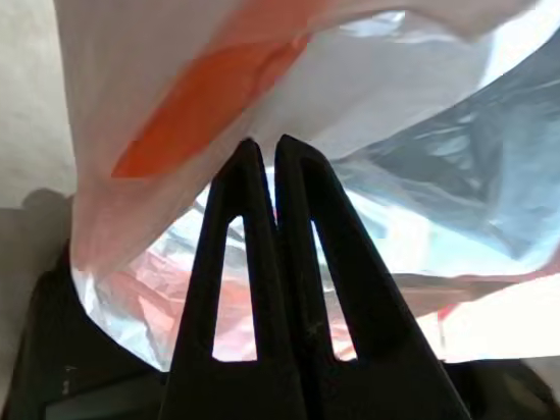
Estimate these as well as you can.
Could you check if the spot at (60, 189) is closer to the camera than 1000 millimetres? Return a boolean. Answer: True
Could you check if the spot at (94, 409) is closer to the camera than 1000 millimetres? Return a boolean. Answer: True
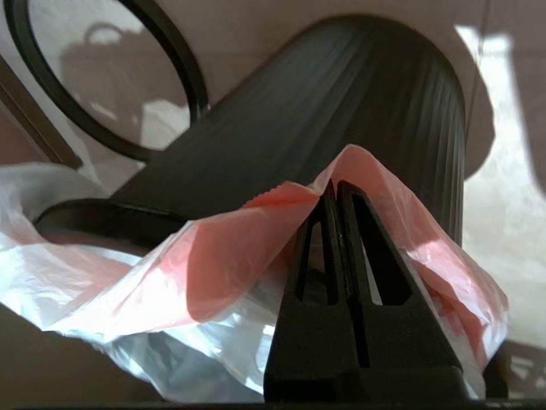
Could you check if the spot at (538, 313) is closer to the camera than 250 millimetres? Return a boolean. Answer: False
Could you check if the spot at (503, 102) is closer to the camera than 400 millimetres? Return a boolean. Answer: True
